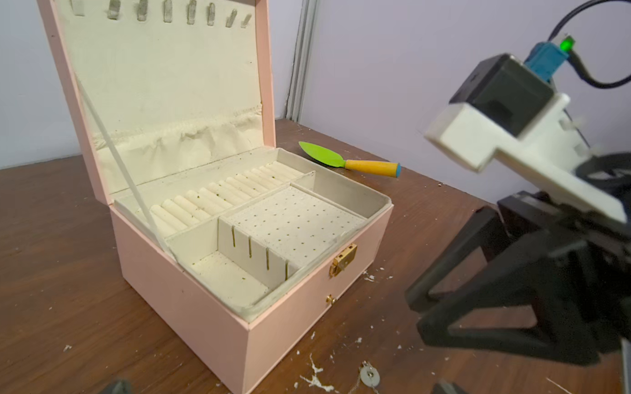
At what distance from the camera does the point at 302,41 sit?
815 millimetres

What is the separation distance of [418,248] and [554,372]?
172mm

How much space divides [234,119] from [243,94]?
34 mm

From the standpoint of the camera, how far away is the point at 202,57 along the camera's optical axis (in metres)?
0.327

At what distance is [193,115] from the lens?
330mm

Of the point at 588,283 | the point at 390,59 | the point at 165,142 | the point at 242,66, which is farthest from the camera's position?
the point at 390,59

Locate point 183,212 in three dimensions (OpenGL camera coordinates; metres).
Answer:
(-0.131, -0.015, -0.287)

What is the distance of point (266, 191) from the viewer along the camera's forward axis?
33.9cm

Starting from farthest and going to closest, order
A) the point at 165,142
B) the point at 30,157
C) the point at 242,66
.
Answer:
the point at 30,157
the point at 242,66
the point at 165,142

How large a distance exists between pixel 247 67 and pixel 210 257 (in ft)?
0.753

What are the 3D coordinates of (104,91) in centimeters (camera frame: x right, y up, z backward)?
(-18.5, 8.6, -24.8)

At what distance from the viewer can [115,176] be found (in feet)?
0.821

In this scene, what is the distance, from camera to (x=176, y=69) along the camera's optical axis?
30.4cm

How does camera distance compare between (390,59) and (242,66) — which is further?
(390,59)

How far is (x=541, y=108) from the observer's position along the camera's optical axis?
6.60 inches

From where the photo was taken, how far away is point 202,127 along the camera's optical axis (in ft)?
1.124

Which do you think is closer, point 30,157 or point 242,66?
point 242,66

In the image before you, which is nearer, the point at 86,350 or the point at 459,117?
the point at 459,117

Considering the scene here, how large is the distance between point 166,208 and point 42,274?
5.06 inches

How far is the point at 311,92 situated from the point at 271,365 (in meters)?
0.738

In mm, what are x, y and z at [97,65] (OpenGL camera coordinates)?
(-184, 104, -239)

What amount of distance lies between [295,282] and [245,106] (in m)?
0.250

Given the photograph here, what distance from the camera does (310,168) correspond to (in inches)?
15.74
